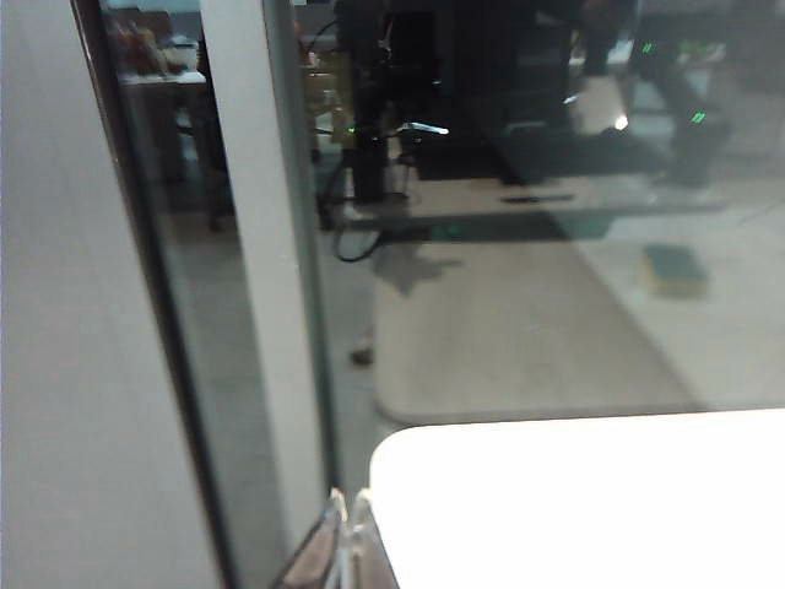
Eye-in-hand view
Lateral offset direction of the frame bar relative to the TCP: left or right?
left

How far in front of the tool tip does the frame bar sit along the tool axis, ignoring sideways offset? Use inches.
10.9

